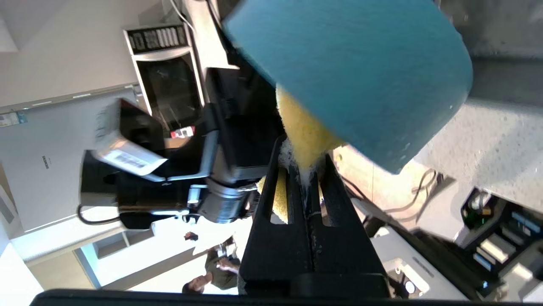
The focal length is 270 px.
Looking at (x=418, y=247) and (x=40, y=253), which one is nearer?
(x=418, y=247)

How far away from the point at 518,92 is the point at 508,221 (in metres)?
0.77

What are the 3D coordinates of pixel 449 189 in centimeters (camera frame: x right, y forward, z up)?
(67.3, 103.1, -13.3)

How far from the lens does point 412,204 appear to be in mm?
1469

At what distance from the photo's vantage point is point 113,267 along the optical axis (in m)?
3.73

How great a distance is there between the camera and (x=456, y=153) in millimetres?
347

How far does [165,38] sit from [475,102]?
1.35m

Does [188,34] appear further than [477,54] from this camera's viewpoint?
Yes

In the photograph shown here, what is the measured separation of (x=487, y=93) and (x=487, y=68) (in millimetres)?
166

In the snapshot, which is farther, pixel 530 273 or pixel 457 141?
pixel 530 273

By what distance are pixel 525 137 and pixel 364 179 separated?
1.59 metres

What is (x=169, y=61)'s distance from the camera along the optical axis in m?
1.42

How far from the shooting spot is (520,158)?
28.7cm

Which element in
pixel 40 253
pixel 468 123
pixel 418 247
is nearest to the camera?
pixel 468 123

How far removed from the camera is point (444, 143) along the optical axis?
0.36m

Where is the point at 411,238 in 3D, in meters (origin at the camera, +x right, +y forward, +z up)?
(0.268, 0.527, -0.163)

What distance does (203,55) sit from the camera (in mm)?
1234

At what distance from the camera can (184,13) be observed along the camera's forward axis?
1.30 meters

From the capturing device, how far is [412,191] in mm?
1485

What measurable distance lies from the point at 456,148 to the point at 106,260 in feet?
14.51

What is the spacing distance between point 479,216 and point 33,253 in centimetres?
403.0

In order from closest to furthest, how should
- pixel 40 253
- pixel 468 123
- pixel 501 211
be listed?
pixel 468 123 < pixel 501 211 < pixel 40 253

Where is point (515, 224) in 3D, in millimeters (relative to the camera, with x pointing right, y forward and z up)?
(766, 852, -222)
